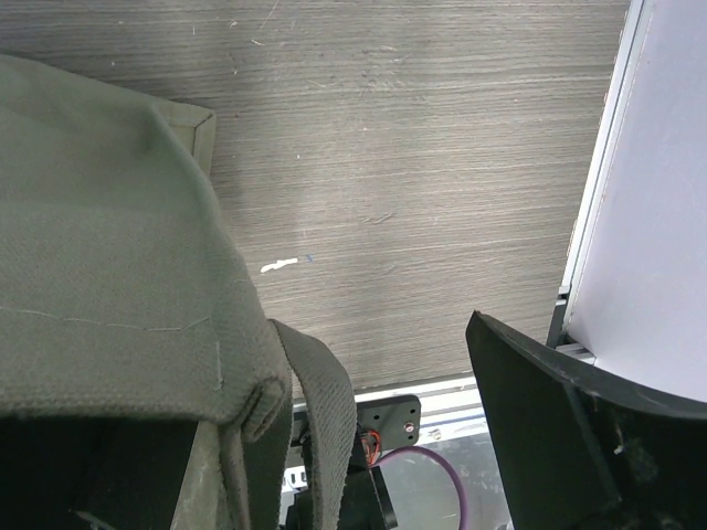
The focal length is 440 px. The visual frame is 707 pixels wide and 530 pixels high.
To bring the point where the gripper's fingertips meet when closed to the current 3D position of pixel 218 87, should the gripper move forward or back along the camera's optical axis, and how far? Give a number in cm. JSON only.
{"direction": "forward", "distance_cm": 14.6}

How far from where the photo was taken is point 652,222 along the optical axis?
39.8 cm

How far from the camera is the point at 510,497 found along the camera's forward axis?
114 millimetres

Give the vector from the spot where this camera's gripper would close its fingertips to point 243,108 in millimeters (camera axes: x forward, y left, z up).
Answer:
(156, 71, 132)

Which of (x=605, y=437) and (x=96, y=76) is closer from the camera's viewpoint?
(x=605, y=437)

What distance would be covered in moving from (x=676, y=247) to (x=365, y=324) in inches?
11.29

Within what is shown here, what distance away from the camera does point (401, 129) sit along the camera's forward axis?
335mm

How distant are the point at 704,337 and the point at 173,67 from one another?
1.547 feet

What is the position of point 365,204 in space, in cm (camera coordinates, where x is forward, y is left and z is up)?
(35.7, -1.4, 5.4)

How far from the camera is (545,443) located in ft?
0.312

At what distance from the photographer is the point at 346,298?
395mm

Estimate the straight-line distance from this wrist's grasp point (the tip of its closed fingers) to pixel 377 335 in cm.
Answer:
27.8

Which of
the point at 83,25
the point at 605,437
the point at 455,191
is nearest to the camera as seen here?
the point at 605,437

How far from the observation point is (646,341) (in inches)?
16.81

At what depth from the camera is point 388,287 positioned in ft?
1.310

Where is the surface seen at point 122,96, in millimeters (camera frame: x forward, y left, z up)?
(281, 147, 113)

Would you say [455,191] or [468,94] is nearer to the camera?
[468,94]

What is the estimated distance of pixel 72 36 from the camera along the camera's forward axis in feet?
0.873

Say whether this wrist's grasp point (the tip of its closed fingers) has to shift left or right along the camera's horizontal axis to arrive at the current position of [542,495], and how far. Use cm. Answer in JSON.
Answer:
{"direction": "right", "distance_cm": 4.6}

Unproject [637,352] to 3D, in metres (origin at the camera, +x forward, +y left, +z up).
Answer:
(0.439, -0.297, -0.085)

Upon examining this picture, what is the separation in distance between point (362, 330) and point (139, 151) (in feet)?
0.795

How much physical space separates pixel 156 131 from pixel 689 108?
16.24 inches

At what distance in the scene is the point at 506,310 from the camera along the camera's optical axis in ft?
1.448

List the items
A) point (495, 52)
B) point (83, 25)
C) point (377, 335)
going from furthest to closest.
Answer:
point (377, 335), point (495, 52), point (83, 25)

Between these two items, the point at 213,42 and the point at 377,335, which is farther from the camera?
the point at 377,335

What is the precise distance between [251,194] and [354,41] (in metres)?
0.133

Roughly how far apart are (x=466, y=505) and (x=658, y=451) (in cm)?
58.7
